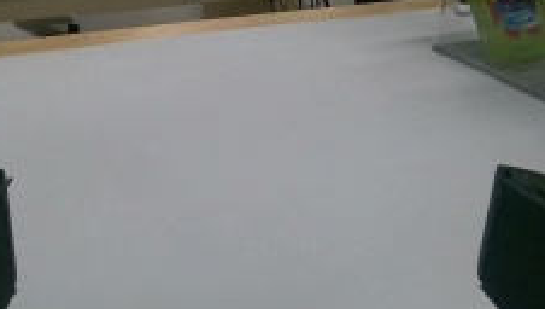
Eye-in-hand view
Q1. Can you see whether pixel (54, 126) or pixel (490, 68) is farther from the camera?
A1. pixel (490, 68)

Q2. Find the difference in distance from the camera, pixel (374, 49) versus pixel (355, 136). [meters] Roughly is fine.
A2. 0.15 m

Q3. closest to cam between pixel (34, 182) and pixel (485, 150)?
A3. pixel (34, 182)

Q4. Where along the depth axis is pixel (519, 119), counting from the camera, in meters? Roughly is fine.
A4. 0.39 m

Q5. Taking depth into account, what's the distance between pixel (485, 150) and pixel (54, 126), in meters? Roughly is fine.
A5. 0.27 m

